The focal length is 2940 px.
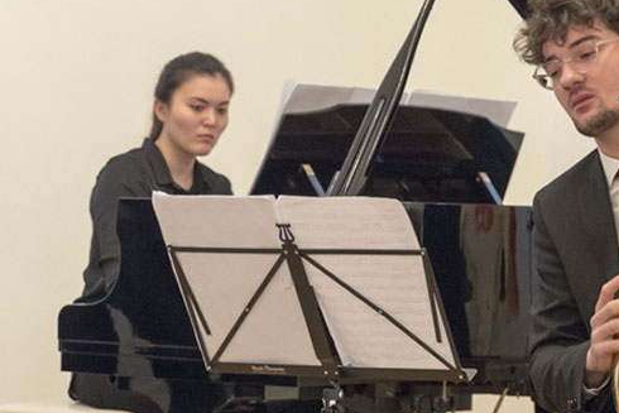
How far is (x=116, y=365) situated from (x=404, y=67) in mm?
982

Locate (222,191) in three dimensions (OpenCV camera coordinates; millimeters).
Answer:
(-251, -44, 8560)

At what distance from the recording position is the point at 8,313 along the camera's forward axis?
1125cm

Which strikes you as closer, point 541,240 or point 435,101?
point 541,240

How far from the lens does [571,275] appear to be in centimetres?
485

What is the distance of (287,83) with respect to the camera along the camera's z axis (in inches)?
298

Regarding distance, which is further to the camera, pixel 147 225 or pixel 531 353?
pixel 147 225

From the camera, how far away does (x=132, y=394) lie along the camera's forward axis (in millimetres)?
7135

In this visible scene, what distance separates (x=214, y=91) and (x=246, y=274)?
2898 millimetres

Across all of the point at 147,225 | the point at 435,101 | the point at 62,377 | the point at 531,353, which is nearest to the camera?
the point at 531,353

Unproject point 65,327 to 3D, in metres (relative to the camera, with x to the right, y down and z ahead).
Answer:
(-0.58, 0.29, 7.01)

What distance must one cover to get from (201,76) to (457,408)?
1387 millimetres

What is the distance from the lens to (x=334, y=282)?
17.4 ft

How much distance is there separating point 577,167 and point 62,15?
6.72 m

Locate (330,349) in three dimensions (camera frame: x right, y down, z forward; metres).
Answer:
(0.04, 0.27, 5.49)

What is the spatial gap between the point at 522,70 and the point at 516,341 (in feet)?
21.5

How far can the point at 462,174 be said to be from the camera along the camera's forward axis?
835 cm

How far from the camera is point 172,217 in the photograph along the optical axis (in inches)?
218

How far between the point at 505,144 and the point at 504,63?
477 centimetres

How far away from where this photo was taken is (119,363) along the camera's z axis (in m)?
6.80

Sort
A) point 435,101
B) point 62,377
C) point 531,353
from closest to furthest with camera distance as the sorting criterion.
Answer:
1. point 531,353
2. point 435,101
3. point 62,377

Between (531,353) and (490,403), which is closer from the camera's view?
(531,353)

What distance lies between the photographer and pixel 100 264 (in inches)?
300
